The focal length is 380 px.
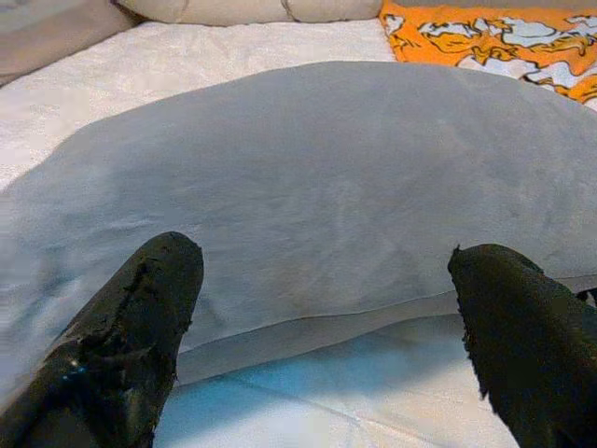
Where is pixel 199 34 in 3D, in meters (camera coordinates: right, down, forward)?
(-0.228, -0.443, 0.909)

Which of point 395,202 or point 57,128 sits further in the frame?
point 57,128

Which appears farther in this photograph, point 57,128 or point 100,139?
point 57,128

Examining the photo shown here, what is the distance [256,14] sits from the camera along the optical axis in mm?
964

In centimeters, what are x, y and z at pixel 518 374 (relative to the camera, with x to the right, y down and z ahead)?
(4.3, 2.9, 7.3)

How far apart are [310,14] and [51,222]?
967 mm

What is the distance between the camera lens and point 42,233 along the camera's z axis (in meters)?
0.159

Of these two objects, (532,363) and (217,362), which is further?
(217,362)

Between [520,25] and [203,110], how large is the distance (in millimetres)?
913

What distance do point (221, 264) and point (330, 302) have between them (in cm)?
5.3

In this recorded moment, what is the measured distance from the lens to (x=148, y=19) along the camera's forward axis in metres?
1.018

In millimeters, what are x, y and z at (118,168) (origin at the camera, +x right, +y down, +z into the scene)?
(-79, -23, 171)

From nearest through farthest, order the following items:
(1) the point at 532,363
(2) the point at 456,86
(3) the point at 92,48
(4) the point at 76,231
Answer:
(1) the point at 532,363 → (4) the point at 76,231 → (2) the point at 456,86 → (3) the point at 92,48

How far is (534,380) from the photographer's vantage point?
0.068 meters

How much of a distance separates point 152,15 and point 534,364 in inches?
45.57

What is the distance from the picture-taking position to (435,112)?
20.9cm

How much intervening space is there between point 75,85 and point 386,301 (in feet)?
2.344

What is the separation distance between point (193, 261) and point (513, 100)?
221 millimetres

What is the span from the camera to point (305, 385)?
0.243 meters

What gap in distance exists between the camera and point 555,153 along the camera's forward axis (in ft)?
0.662

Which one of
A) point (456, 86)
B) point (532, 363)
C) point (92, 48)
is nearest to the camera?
point (532, 363)

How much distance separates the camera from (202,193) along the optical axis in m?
0.168

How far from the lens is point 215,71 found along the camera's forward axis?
2.331ft
